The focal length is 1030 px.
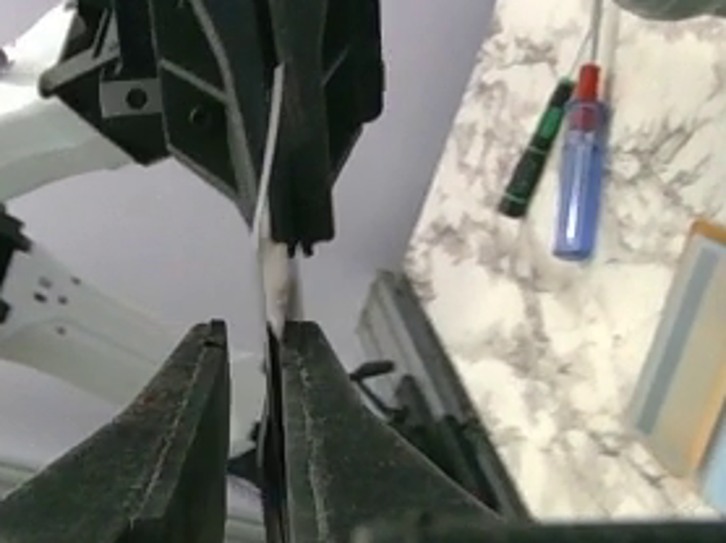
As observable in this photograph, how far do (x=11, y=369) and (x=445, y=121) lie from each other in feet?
1.55

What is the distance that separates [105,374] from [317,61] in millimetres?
439

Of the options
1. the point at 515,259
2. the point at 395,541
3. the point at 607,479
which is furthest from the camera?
the point at 515,259

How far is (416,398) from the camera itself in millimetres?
793

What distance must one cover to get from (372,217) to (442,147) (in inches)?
3.76

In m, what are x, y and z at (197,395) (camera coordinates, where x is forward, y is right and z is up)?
(0.110, -0.018, -0.013)

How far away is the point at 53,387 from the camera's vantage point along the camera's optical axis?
38.17 inches

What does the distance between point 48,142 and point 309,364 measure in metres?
0.34

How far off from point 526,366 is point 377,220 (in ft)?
1.26

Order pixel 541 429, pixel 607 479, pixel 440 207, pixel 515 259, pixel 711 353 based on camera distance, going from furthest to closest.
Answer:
1. pixel 440 207
2. pixel 515 259
3. pixel 541 429
4. pixel 607 479
5. pixel 711 353

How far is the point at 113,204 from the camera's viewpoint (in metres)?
0.95

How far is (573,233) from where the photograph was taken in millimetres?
593

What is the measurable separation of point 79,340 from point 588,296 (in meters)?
0.29

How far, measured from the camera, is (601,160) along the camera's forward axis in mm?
602

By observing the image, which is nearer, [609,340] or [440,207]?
[609,340]

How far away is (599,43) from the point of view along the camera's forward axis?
2.124 ft

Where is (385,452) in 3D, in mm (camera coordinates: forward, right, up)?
(93, 2, -16)

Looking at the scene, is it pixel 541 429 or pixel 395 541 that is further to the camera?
pixel 541 429

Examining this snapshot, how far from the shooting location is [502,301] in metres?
0.70

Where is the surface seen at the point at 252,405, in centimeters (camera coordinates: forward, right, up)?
(67.7, -7.4, -8.8)

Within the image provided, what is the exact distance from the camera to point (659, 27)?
0.57 meters

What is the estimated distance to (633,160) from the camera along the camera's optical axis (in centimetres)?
56.9
